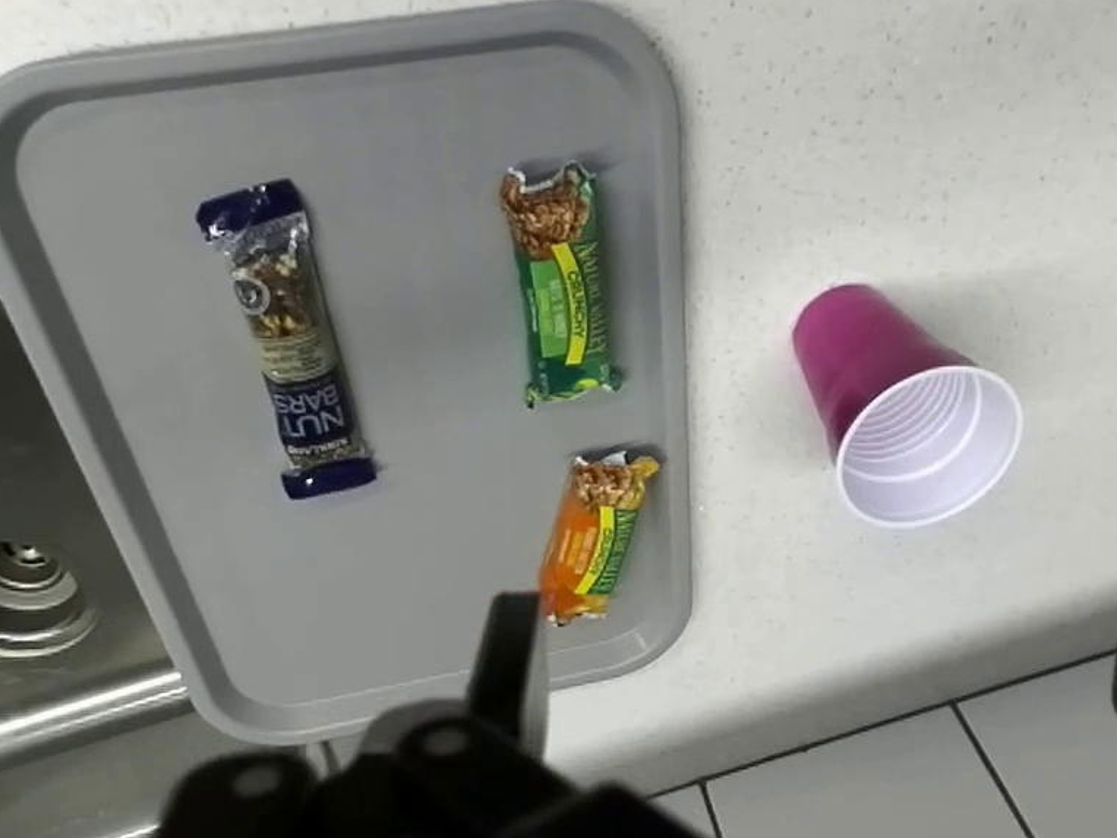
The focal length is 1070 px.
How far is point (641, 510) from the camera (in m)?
0.635
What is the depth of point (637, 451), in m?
0.608
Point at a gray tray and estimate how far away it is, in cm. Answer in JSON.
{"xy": [319, 597], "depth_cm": 62.2}
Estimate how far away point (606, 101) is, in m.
0.485
